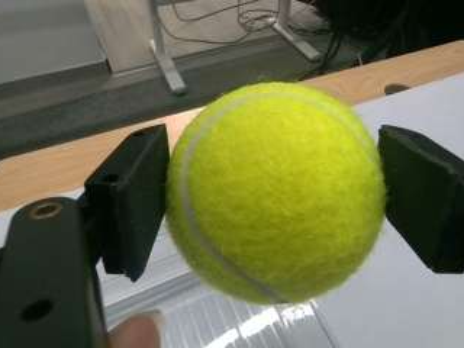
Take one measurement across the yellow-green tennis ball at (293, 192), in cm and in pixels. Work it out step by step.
Actual span ≈ 6.8 cm
Edge pixels: (167, 192), (384, 192)
Apparent span = 384 - 167 = 217 px
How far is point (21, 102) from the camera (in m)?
1.416
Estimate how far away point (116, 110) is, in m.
1.412
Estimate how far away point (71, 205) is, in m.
0.075
